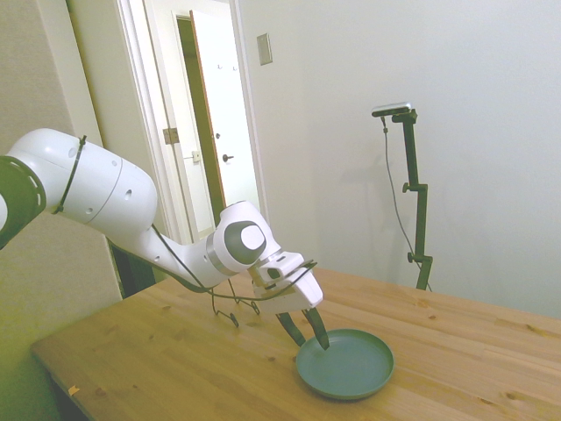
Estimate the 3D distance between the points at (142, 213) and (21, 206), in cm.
15.2
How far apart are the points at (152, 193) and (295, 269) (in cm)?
31.3
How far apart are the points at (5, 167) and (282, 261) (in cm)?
46.0
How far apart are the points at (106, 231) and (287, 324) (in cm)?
43.8
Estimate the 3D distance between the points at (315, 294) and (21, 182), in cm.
48.8
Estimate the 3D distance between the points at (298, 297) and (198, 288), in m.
0.197
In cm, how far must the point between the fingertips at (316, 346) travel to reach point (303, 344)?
4.1
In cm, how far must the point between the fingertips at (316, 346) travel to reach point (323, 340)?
5.4
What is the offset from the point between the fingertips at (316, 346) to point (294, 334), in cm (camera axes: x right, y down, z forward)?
-4.6, -1.6, 2.8
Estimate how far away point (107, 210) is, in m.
0.464
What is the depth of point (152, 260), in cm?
61.1
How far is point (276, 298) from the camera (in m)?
0.741
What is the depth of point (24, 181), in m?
0.374
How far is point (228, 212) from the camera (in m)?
0.699
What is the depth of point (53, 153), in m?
0.420
